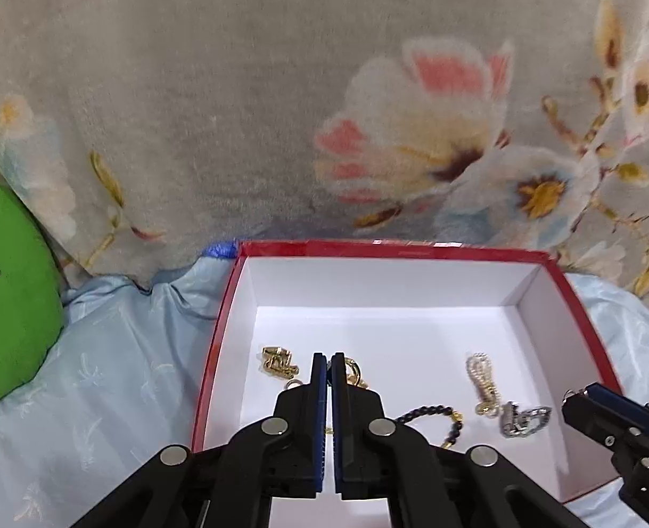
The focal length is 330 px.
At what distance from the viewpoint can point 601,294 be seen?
0.370 m

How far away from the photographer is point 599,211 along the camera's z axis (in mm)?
325

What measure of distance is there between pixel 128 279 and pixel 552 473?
53.3 cm

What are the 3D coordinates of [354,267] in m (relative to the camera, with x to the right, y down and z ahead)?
(0.029, 0.003, 0.313)

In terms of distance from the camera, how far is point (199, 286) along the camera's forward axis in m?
0.339

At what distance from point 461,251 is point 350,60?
0.202 m

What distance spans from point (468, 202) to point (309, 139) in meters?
0.185

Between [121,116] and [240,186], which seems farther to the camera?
[240,186]

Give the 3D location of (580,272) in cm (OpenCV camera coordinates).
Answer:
(40.8, 0.9, 40.7)

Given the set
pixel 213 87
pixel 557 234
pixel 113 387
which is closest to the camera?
pixel 213 87

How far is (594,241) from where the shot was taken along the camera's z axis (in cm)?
36.1

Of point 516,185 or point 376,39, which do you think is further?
point 516,185

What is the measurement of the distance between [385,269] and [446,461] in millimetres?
253

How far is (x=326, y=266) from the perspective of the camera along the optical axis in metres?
0.312

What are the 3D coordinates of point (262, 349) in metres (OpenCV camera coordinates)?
(-0.058, 0.080, 0.295)

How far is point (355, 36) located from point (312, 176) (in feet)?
0.457

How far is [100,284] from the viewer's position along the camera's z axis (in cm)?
36.6

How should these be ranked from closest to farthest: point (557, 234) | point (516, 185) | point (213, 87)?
point (213, 87)
point (516, 185)
point (557, 234)

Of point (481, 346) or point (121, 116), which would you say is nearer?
point (121, 116)

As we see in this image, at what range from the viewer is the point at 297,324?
1.098 feet

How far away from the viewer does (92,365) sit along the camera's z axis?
0.881ft

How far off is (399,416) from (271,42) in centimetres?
32.7

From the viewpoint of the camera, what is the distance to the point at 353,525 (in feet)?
0.622
